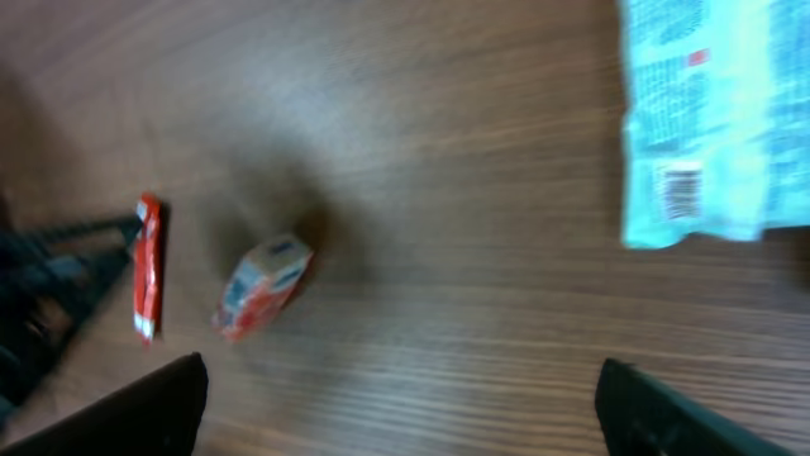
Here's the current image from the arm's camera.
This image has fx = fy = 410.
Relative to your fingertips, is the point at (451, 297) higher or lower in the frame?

In the frame, the point at (451, 297) appears higher than the fingertips.

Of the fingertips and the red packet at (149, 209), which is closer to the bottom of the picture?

The fingertips are closer to the bottom edge than the red packet at (149, 209).

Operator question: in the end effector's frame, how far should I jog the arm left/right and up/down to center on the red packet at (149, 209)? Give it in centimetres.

The gripper should go 22.6 cm left and 6.6 cm down.

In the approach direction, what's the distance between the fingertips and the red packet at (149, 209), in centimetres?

About 26.4 cm.

